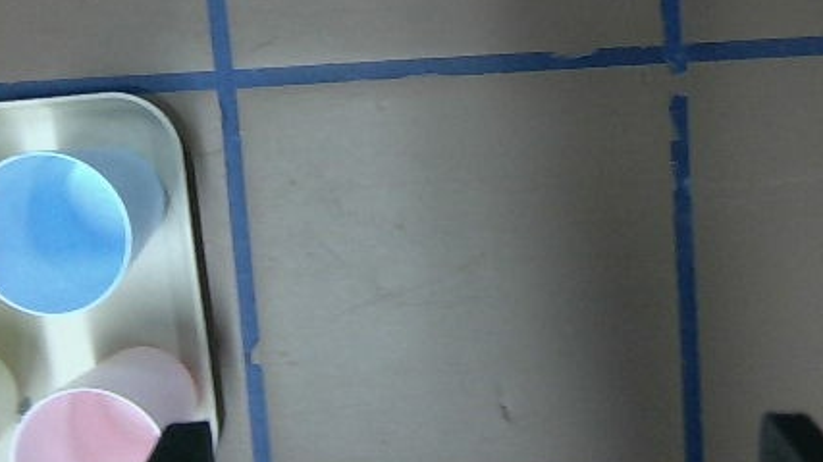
Prompt: So how far away from us is the IKEA cup at column 56, row 220 in this picture, in centimetres?
Response: around 46.7 cm

Prompt: Is the IKEA cup at column 56, row 220 right of the gripper or left of it?
Response: left

